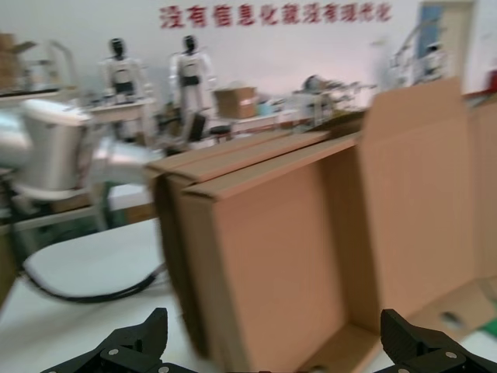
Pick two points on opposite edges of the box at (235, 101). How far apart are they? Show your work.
Physical size ~ 27.2 cm
Edge pixels: (234, 89), (237, 118)
Apparent size = sqrt((237 - 234)**2 + (118 - 89)**2) = 29 px
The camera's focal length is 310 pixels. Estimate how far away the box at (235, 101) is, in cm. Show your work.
Depth = focal length * physical size / apparent size = 310 * 27.2 / 29 = 290.8 cm
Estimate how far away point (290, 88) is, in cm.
496.0
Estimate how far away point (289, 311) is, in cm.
33.1
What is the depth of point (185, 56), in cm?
386.6
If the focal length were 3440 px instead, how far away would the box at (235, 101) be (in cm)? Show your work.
Depth = focal length * physical size / apparent size = 3440 * 27.2 / 29 = 3226.5 cm
